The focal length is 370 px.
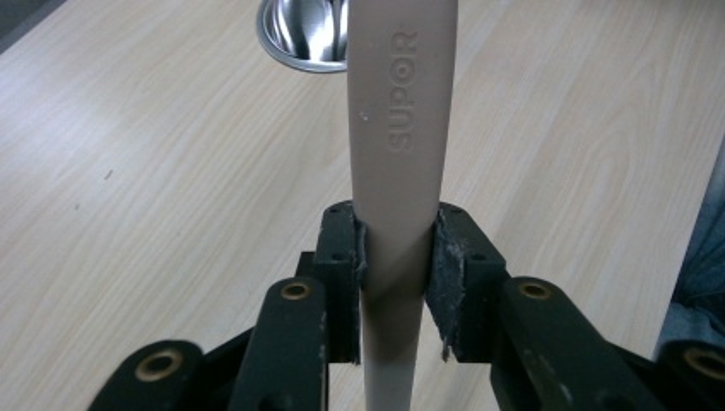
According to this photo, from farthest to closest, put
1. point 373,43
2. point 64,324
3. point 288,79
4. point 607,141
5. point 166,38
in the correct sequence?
point 166,38
point 288,79
point 607,141
point 64,324
point 373,43

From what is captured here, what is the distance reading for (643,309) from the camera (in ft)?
0.748

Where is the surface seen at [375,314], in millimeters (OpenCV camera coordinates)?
(4, 31, 105)

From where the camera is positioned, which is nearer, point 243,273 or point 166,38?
point 243,273

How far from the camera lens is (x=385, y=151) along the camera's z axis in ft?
0.261

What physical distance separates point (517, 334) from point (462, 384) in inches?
7.10

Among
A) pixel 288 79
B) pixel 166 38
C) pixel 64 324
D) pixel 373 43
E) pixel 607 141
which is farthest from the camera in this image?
pixel 166 38

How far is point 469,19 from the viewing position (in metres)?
0.333

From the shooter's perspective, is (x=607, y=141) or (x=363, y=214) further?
(x=607, y=141)

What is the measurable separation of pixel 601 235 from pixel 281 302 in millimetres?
252

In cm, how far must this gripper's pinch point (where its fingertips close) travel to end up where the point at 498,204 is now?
17.2

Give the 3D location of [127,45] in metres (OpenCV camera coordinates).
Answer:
(-0.227, -0.154, 0.355)

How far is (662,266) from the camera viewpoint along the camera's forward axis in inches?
9.35

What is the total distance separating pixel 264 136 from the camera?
0.299 meters

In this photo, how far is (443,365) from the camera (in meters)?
0.224

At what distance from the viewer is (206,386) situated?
60 millimetres

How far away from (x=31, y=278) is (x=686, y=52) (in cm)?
53.6

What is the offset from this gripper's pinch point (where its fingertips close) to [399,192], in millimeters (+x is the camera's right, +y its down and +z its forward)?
(-1, -10, -29)

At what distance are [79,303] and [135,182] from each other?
0.096 m

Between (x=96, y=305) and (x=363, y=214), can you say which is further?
(x=96, y=305)

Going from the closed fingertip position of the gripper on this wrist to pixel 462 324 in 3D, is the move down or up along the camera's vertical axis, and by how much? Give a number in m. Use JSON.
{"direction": "down", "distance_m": 0.018}

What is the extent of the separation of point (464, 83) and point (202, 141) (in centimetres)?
22.0

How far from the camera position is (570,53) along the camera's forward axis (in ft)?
1.017

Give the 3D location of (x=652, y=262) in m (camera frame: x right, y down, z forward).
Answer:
(0.188, 0.037, 0.239)

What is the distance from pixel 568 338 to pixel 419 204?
4.0 cm

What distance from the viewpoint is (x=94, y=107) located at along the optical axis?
32.7cm

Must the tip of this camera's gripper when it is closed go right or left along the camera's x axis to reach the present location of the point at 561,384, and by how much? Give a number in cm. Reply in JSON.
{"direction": "right", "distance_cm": 1.7}
